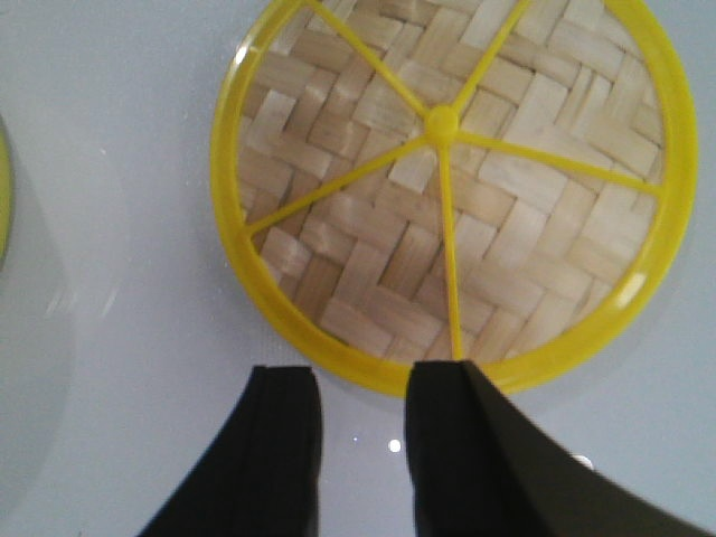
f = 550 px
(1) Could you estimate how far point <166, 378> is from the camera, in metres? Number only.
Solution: 0.274
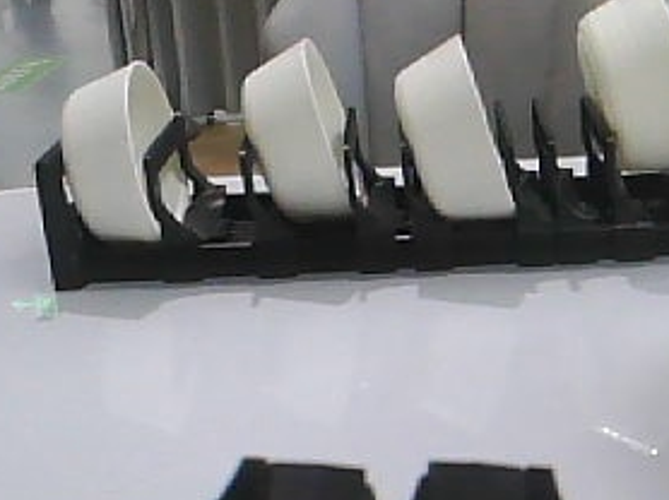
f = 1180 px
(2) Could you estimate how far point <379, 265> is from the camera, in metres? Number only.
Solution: 0.705
